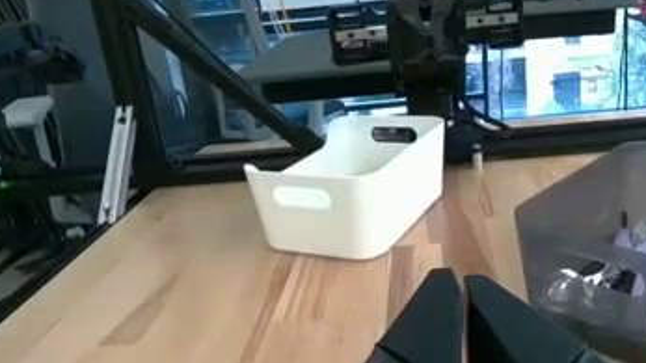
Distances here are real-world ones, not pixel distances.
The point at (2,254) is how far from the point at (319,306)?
280.1 centimetres or so.
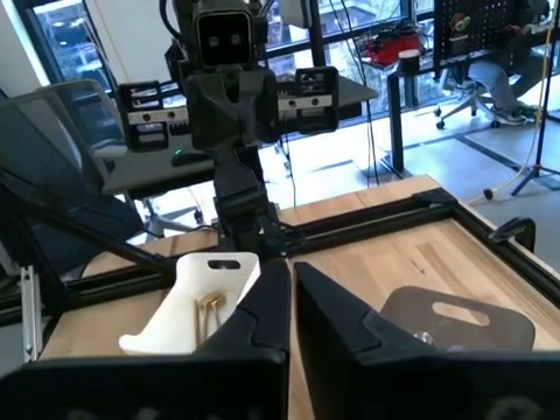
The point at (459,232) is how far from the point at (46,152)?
196.3 centimetres or so.
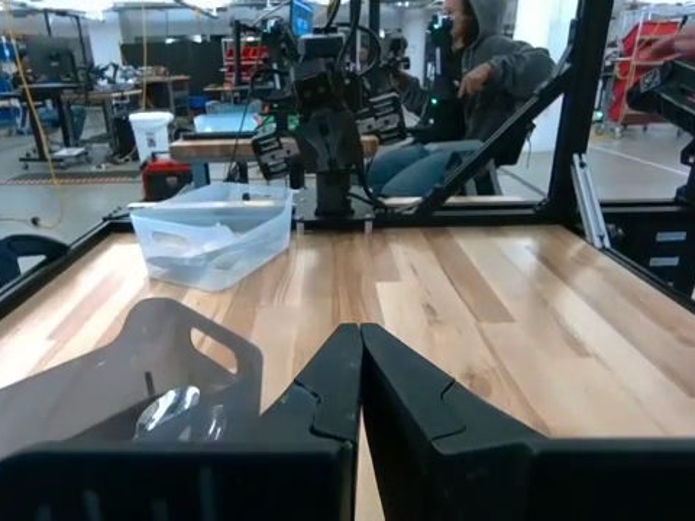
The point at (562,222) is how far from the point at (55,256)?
74.5 centimetres or so.
